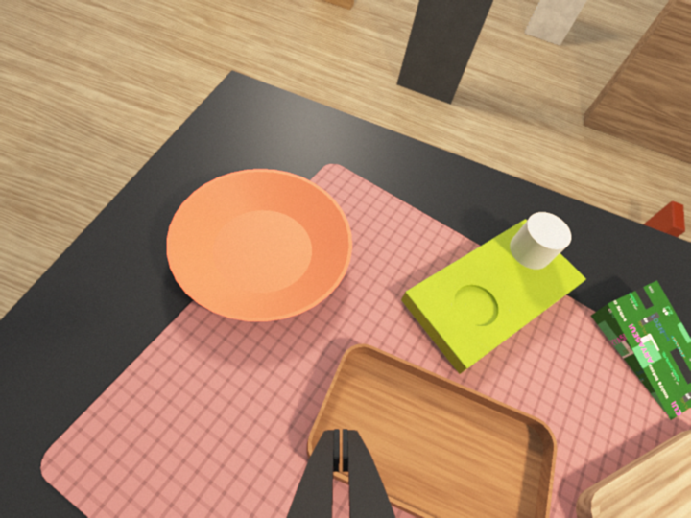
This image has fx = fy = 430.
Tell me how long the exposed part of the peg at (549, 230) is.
3.4 centimetres.
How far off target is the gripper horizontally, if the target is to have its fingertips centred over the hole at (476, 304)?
18.7 centimetres.
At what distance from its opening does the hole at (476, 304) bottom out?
0.4 centimetres.
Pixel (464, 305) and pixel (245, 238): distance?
19.7 centimetres.
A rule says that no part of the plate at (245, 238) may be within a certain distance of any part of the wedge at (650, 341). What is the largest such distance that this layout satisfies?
22.4 centimetres.
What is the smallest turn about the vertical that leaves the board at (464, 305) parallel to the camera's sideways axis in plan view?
35 degrees.
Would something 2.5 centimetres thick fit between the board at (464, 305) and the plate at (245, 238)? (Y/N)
Y.
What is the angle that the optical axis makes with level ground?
58 degrees.
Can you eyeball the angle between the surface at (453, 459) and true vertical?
90 degrees.
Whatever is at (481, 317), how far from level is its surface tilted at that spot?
0 degrees.
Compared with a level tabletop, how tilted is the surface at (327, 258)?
33 degrees.
